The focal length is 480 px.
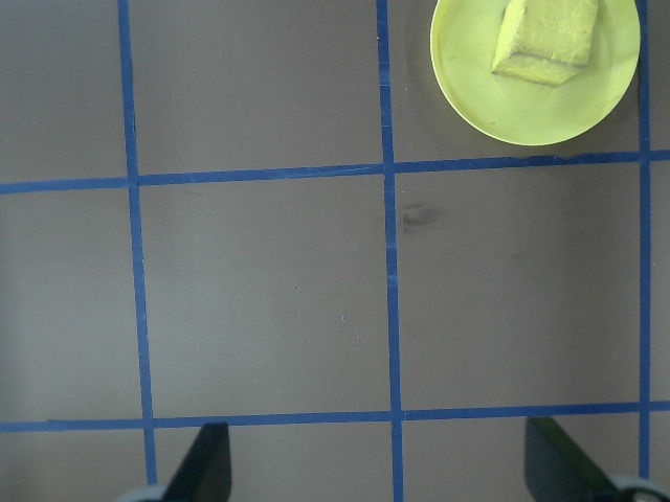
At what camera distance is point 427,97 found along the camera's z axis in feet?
1.460

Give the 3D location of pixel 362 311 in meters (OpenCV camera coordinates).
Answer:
(0.022, 0.058, 0.462)

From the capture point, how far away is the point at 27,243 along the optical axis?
1.529 feet

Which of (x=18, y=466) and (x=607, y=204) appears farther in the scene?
(x=18, y=466)

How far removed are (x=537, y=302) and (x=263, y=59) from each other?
34.3 cm

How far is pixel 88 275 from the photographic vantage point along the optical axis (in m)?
0.467

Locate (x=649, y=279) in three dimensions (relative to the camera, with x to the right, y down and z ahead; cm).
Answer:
(29.1, 2.8, 45.2)

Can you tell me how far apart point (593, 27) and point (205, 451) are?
1.358 feet

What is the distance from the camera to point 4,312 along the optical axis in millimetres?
472

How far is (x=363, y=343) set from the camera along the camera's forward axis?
0.464m

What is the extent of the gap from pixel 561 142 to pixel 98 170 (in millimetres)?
434

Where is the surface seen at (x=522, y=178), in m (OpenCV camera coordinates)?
(0.170, -0.067, 0.448)

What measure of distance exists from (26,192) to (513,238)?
18.30 inches

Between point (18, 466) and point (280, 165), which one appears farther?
point (18, 466)

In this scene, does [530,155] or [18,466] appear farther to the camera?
[18,466]

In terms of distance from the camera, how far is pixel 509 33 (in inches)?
15.70

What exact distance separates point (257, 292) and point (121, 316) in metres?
0.134

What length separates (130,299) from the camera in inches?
18.41

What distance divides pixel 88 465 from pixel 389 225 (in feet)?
1.258

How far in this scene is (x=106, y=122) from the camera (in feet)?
1.493

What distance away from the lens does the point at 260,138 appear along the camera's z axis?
0.452m
